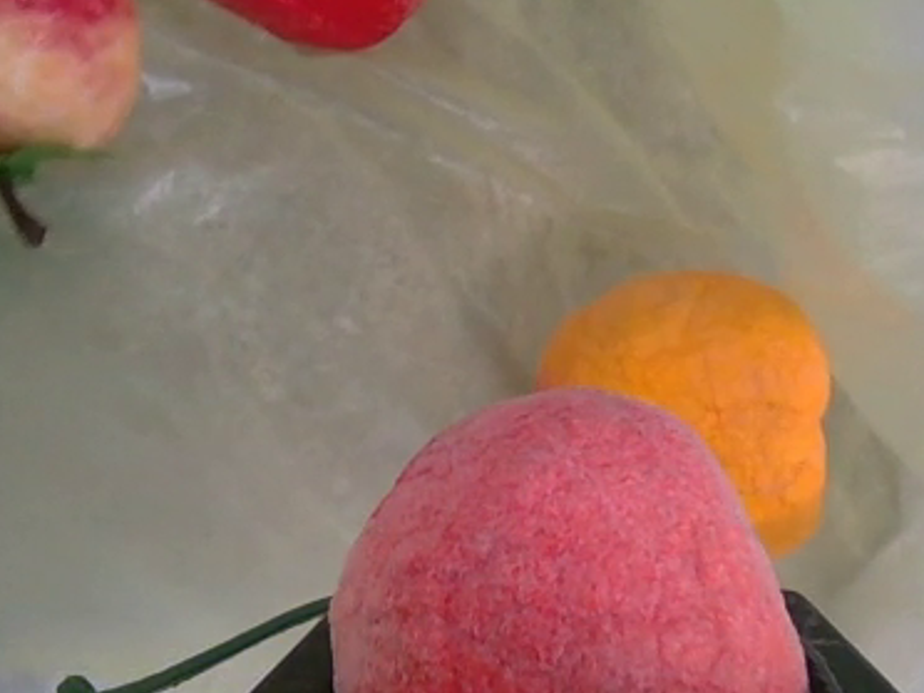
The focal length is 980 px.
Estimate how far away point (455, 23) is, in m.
0.262
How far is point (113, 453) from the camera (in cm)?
19.4
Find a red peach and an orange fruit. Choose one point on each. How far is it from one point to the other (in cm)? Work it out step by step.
Red peach: pixel (567, 642), depth ≈ 7.2 cm
Orange fruit: pixel (699, 383), depth ≈ 19.2 cm
Offset in the image plane ≈ 2.9 cm
Depth offset = 19.2 - 7.2 = 12.0 cm
Total distance = √(offset in the image plane² + depth offset²) = √(2.9² + 12.0²) = 12.3 cm
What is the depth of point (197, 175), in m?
0.219
